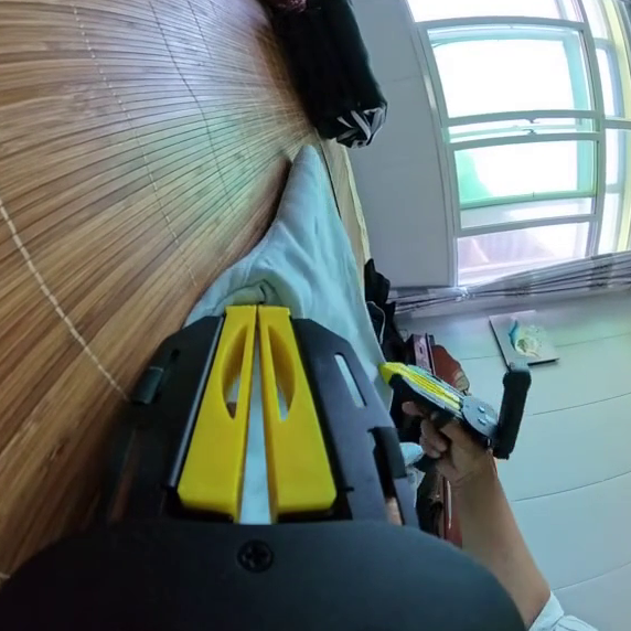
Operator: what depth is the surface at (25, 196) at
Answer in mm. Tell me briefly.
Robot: Looks like 57 millimeters.
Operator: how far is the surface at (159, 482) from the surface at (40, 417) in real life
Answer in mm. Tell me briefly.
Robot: Somewhere around 42 millimeters.
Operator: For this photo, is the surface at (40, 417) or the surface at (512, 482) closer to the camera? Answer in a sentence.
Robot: The surface at (40, 417) is nearer.
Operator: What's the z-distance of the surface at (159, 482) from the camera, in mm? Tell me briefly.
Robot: About 57 millimeters.
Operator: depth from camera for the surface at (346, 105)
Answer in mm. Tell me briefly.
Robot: Approximately 449 millimeters.
